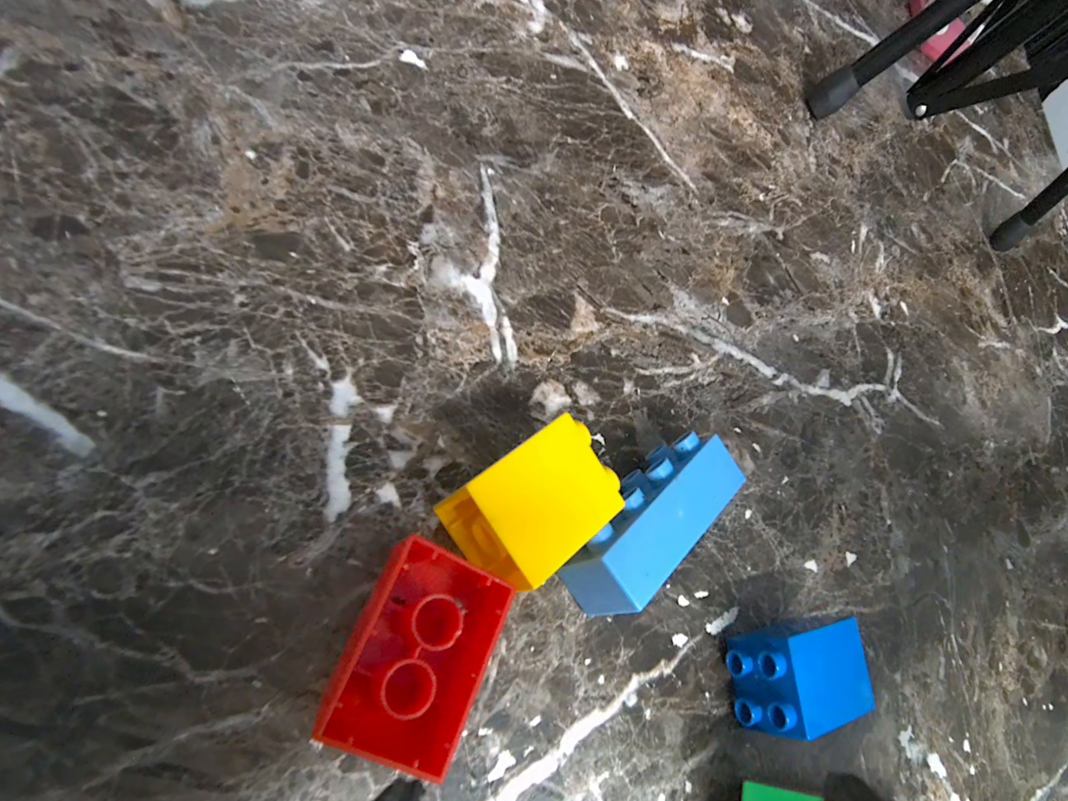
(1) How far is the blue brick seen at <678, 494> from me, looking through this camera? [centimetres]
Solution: Depth: 18.7 cm.
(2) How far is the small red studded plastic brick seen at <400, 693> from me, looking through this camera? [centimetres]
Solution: Depth: 14.2 cm.
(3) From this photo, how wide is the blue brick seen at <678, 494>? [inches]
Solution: Maybe 1.0 in.
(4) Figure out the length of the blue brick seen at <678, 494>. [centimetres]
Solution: Maybe 7.0 cm.
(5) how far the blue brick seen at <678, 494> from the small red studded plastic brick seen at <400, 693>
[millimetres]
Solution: 96 mm or so.
